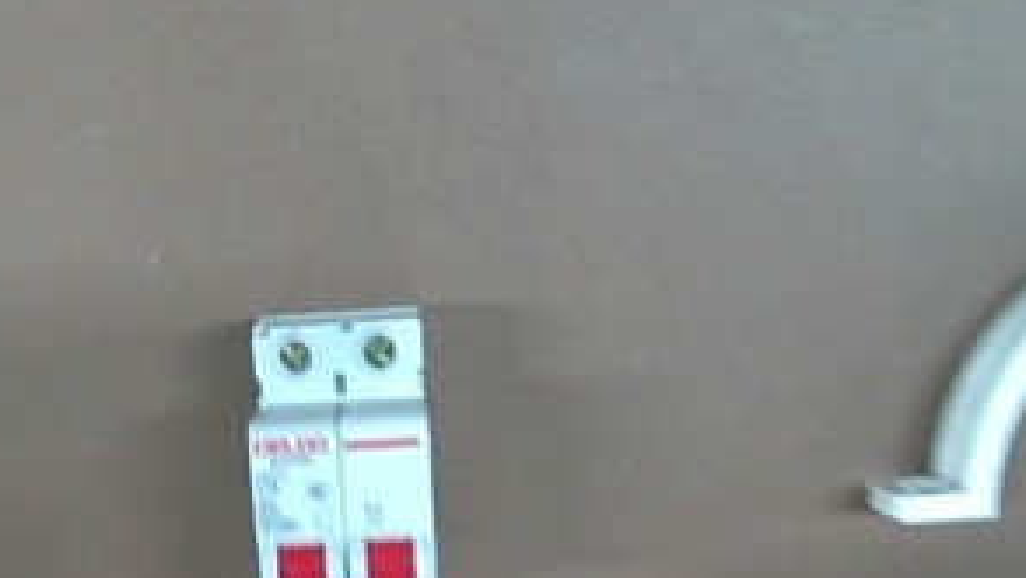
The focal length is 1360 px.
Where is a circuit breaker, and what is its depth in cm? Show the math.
Pixel: (341, 432)
Endpoints: (252, 499), (430, 488)
Size in pixels = sqrt((430 - 252)**2 + (499 - 488)**2) = 178 px
Actual size ~ 3.5 cm
Depth = focal length * actual size / size in pixels = 1360 * 3.5 / 178 = 26.7 cm
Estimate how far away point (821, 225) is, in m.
0.310
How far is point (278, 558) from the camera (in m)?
0.269
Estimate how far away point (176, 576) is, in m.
0.339
